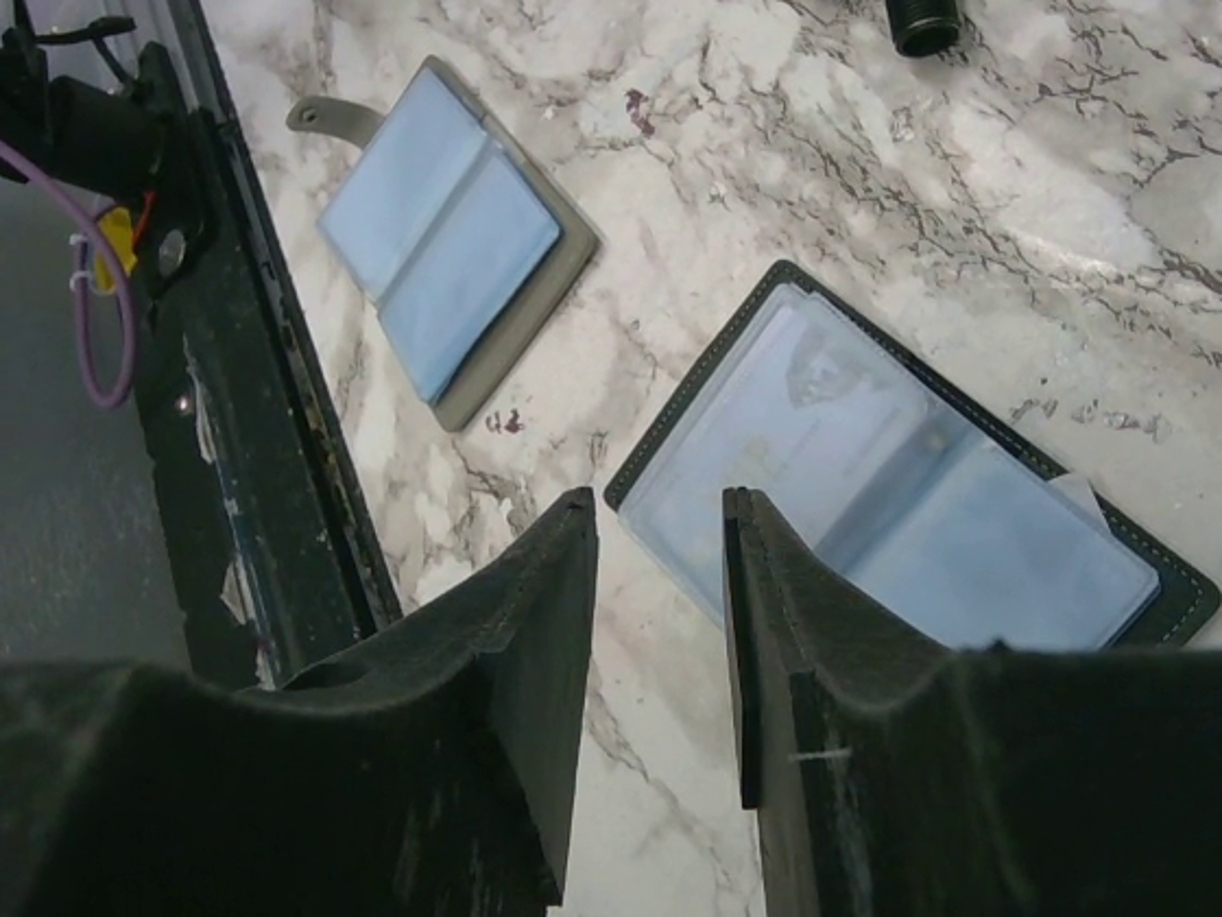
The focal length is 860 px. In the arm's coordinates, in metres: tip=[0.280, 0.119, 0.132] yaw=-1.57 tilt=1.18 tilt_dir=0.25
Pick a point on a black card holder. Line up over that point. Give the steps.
Black card holder: pixel (908, 492)
Where the gripper would land: (887, 544)
Gap right in the picture ~ 0.008 m
Gap up in the picture ~ 0.014 m
Picture right, in the arm's axes = (cos(yaw), sin(yaw)) = (cos(-1.57), sin(-1.57)) = (0.001, -1.000)
Picture up, in the arm's axes = (-sin(yaw), cos(yaw)) = (1.000, 0.001)
Move = gap right * picture right + gap up * picture up = 0.008 * (0.001, -1.000) + 0.014 * (1.000, 0.001) = (0.014, -0.008) m
Goal = tip + move = (0.280, 0.119) + (0.014, -0.008) = (0.294, 0.111) m
Distance to move = sqrt(0.014**2 + (-0.008)**2) = 0.016 m
Already lined up (within 0.02 m)? 0.016 < 0.02, so yes
